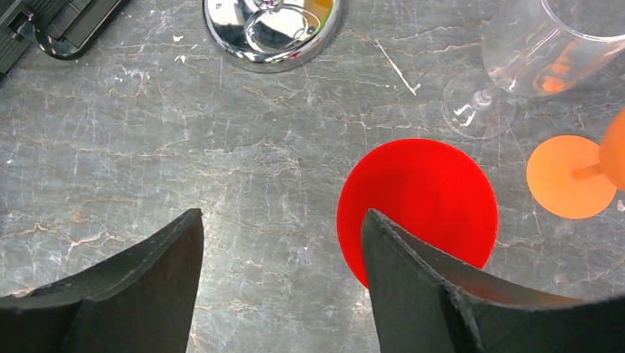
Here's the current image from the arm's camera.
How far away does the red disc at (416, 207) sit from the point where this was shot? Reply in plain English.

Maybe 21.6 cm.

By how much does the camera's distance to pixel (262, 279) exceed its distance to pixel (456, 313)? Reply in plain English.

Roughly 29.8 cm.

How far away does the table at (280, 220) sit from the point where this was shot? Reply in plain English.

Depth: 37.4 cm.

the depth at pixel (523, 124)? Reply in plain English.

Pixel (523, 124) sits about 37.3 cm away.

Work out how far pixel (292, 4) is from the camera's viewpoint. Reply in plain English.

It's about 38.6 cm away.

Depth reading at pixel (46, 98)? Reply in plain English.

41.1 cm, roughly.

